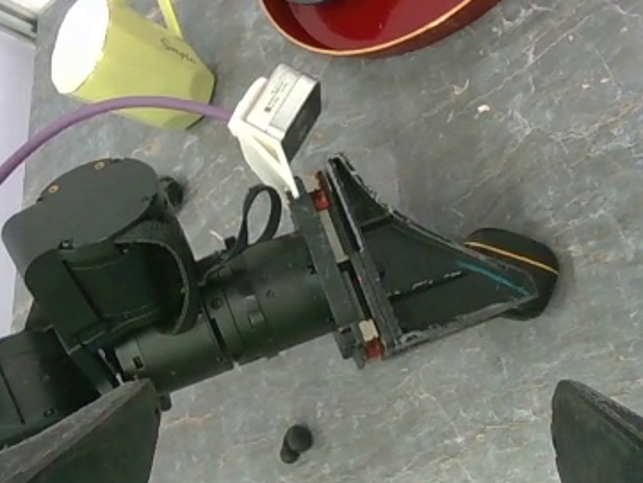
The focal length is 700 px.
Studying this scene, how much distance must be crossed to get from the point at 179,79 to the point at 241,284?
315 mm

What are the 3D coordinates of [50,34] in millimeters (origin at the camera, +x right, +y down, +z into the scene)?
(-326, -248, 879)

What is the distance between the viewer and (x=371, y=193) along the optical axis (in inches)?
13.41

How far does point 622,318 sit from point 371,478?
181 millimetres

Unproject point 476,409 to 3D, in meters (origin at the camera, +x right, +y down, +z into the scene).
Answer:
(0.088, 0.095, 0.384)

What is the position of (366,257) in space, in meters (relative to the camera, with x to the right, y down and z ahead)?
(0.020, 0.008, 0.315)

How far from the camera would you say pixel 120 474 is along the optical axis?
126 millimetres

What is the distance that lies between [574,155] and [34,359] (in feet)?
0.962

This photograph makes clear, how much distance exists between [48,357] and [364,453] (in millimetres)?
203

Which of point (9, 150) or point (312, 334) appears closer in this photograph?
point (312, 334)

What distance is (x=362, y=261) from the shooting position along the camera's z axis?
31.5 cm

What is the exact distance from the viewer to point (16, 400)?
1.004 feet

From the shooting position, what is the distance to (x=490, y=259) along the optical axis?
0.341 m

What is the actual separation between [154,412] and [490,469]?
0.883 ft

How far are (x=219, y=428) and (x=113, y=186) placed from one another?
276 millimetres

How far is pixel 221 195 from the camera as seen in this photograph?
23.00 inches

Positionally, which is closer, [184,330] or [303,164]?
[184,330]

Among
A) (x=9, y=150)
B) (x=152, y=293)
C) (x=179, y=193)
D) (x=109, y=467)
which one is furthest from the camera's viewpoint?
(x=9, y=150)

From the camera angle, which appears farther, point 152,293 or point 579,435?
point 152,293

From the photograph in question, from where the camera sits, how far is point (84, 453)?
11.0 cm

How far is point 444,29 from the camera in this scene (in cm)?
44.8

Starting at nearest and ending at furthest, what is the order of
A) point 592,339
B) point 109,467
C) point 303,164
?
point 109,467
point 592,339
point 303,164

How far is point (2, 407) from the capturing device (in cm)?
30.5
